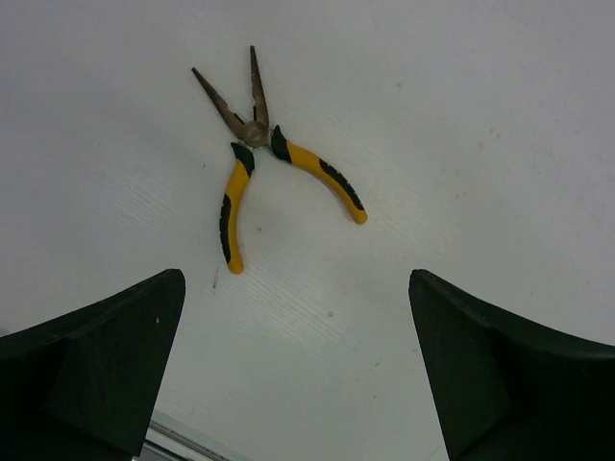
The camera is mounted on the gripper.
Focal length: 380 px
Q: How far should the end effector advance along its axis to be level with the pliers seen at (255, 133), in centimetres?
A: 13.9
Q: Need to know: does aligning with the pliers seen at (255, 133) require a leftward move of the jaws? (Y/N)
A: Y.
